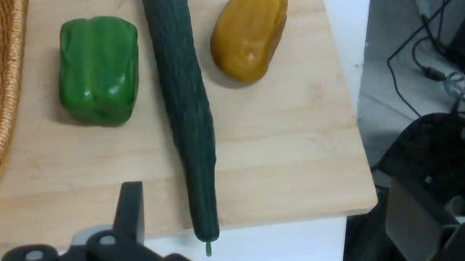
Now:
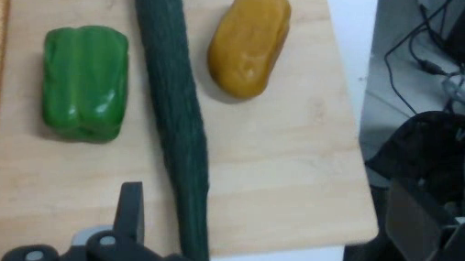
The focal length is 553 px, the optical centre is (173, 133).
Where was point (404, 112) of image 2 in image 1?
[410, 117]
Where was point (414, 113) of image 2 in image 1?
[418, 116]
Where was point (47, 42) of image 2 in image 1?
[62, 32]
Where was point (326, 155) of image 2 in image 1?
[325, 132]
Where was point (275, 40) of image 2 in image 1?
[273, 26]
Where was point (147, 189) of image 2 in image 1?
[157, 167]
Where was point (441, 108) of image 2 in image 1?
[447, 111]
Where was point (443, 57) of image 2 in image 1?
[446, 63]
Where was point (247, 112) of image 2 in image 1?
[249, 95]
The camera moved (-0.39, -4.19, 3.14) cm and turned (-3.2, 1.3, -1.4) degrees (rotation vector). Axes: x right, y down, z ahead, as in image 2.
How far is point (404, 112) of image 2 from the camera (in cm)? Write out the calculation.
Same point in image 1: (410, 117)
Lens distortion: small
Without the rotation = (410, 117) rotated by (3.2, -1.3, 1.4) degrees = (397, 92)
Parallax in y = 92 - 112 = -20 px
Pixels from centre = 92 - 133 = -41 px
Depth = (focal length * move down - pixels from centre * move ahead) / parallax = (553 * (-4.19) - (-41) * 3.14) / (-20) = (-2317.07 - (-128.74)) / (-20) = -2188.33 / (-20) = 109.4 cm
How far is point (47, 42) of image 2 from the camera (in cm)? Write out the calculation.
Same point in image 1: (62, 32)
Lens distortion: small
Without the rotation = (62, 32) rotated by (3.2, -1.3, 1.4) degrees = (50, -4)
Parallax in y = -4 - 42 = -46 px
Pixels from centre = -4 - 133 = -137 px
Depth = (focal length * move down - pixels from centre * move ahead) / parallax = (553 * (-4.19) - (-137) * 3.14) / (-46) = (-2317.07 - (-430.18)) / (-46) = -1886.89 / (-46) = 41.0 cm
